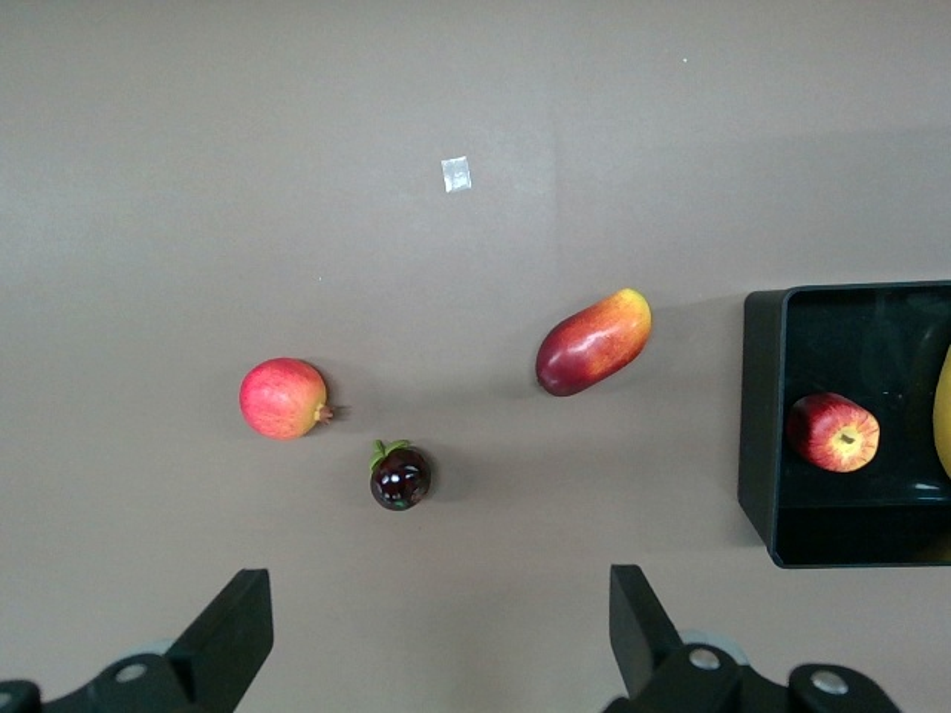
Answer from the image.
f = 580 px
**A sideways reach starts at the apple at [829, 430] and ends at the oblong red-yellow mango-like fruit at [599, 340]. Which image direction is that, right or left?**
left

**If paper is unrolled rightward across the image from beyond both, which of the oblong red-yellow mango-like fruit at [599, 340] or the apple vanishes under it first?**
the oblong red-yellow mango-like fruit

